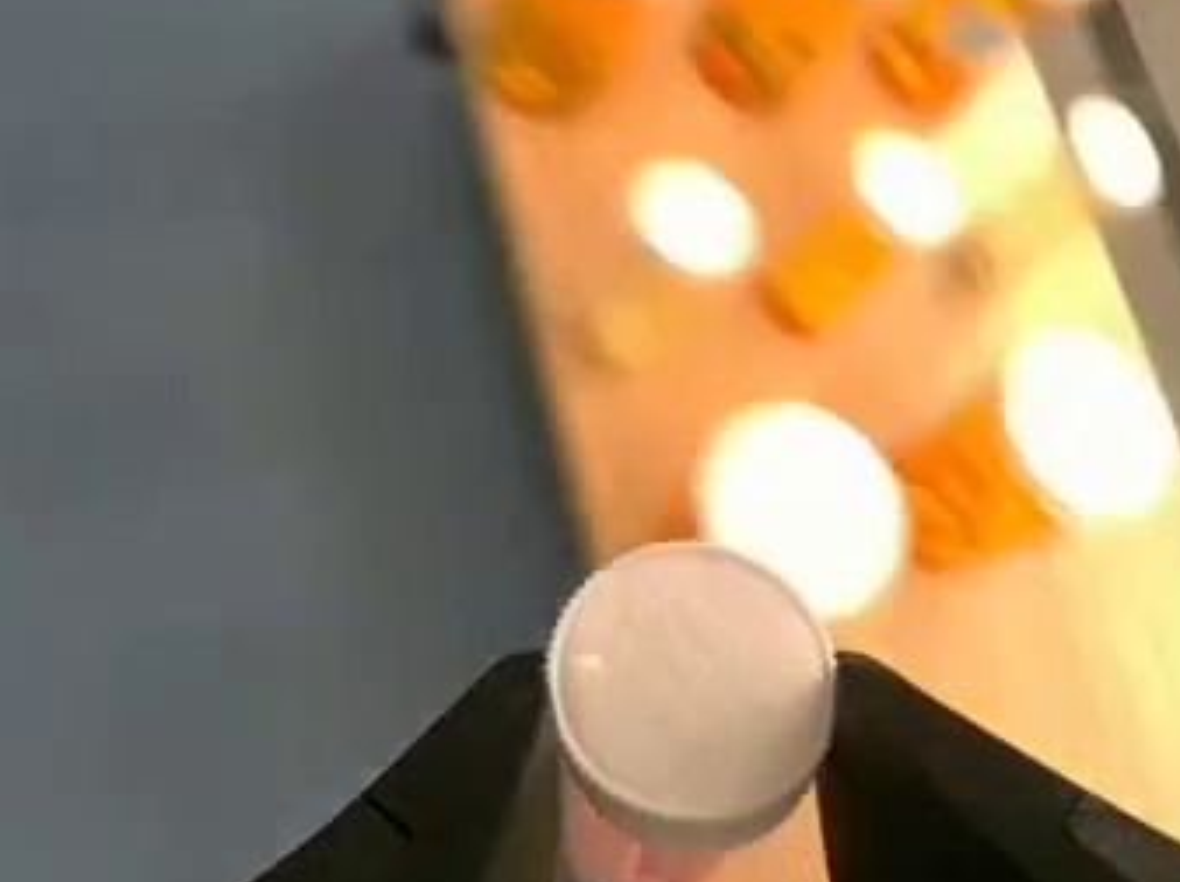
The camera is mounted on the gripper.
In the real world, how wide is the small white cap at (x=688, y=208)?
(A) 0.010 meters
(B) 0.017 meters
(C) 0.029 meters
(C)
So how far away from us is the small white cap at (x=688, y=208) in this picture?
(A) 0.559 meters
(B) 0.259 meters
(B)
